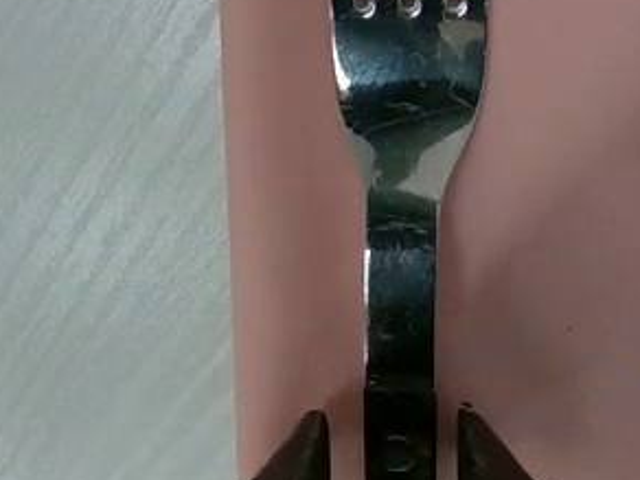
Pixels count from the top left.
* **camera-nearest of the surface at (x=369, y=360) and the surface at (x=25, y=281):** The surface at (x=369, y=360)
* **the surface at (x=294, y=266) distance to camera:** 5.9 in
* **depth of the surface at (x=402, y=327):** 5.5 in
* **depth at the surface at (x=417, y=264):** 5.5 in
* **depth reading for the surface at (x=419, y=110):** 5.4 in
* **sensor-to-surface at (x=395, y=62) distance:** 5.3 in
